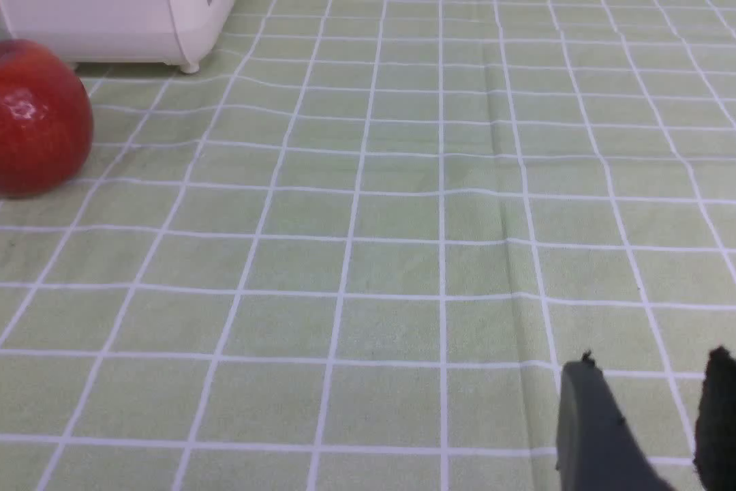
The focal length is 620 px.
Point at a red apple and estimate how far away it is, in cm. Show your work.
Location: (22, 116)
Opposite edges: (27, 40), (27, 196)
Span in pixels = 196 - 40 = 156 px
Actual span ≈ 7.9 cm
Depth = focal length × actual span / span in pixels = 620 × 7.9 / 156 = 31.4 cm
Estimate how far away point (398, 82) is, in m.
0.435
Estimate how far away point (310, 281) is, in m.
0.293
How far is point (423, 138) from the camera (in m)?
0.383
